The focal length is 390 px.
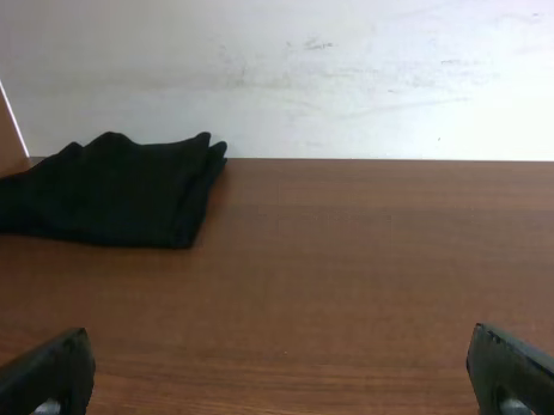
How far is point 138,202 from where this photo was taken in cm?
47.7

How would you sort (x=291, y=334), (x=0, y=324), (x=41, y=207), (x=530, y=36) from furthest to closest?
(x=530, y=36) > (x=41, y=207) > (x=0, y=324) > (x=291, y=334)

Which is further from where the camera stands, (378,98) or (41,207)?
(378,98)

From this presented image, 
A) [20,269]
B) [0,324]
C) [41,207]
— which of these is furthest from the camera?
[41,207]

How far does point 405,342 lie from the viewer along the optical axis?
30.4 cm

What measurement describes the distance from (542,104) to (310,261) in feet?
1.385

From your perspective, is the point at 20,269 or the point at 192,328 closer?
the point at 192,328

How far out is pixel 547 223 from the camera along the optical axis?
43.5cm

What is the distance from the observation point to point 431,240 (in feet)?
1.372

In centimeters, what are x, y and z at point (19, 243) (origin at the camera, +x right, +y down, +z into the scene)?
(-30.4, 4.2, 46.0)

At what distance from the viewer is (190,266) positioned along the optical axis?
404mm

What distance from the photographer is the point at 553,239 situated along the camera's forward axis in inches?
16.05

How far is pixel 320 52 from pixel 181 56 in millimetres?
208

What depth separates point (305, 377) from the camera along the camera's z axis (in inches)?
11.13

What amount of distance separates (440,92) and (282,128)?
238mm

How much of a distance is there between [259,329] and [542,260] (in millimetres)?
290

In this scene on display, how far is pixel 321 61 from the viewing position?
558mm

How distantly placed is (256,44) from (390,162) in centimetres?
26.7

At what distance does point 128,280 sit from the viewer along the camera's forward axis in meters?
0.390

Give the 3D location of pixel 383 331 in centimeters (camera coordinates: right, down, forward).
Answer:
(8.7, 10.2, 31.5)

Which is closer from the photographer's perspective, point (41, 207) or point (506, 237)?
point (506, 237)

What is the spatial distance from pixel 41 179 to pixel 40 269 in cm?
18.7

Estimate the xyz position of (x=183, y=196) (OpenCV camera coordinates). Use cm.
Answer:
(-11.6, -1.3, 48.5)
